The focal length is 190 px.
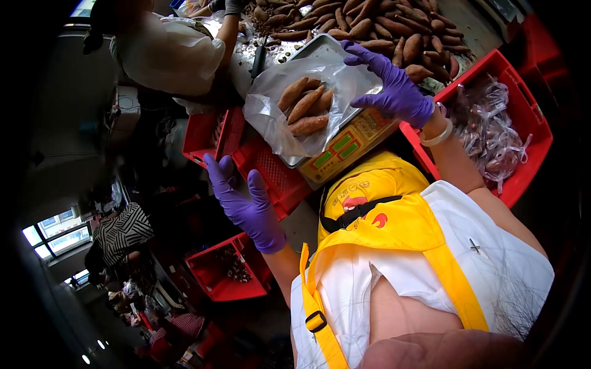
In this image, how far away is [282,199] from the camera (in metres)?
0.91

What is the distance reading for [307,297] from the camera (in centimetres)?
19.9

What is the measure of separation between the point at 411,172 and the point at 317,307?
340 mm

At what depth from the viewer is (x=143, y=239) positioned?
929 mm

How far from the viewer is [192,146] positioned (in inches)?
57.07

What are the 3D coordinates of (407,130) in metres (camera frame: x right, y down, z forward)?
(0.283, -0.150, 0.459)

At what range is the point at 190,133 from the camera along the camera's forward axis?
1.38 m

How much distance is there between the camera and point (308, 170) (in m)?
0.54

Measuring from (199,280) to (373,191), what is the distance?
5.161 ft

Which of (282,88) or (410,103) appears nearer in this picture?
(410,103)

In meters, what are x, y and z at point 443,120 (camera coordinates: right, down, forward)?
(0.224, -0.104, 0.235)

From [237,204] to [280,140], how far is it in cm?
12.7

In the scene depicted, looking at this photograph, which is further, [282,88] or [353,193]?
[282,88]

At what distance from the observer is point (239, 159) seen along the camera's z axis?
36.09 inches

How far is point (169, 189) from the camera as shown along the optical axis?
1610 mm

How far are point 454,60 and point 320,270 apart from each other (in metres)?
0.74

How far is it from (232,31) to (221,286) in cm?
174.0

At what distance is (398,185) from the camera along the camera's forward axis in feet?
1.11

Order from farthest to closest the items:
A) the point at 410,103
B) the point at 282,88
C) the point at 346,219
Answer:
1. the point at 282,88
2. the point at 346,219
3. the point at 410,103

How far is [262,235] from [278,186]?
0.66 metres

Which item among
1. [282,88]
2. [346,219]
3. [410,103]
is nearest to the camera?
[410,103]

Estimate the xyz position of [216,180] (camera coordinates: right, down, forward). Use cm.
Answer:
(-13.0, -0.7, 25.3)
